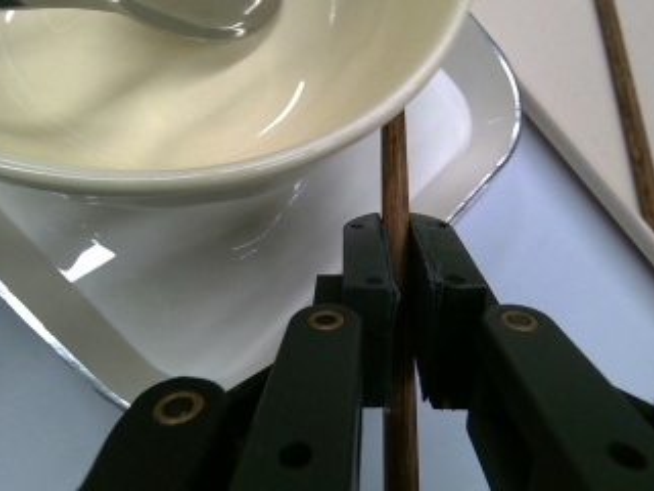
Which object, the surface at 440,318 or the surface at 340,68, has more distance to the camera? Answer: The surface at 340,68.
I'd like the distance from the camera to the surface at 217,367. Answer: 12.0 centimetres.
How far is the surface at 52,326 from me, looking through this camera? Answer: 10.7 centimetres.
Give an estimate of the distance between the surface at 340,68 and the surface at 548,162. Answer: 9.2 centimetres.
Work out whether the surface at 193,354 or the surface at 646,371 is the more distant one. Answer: The surface at 646,371.
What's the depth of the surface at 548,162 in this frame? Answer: 16.2 centimetres.
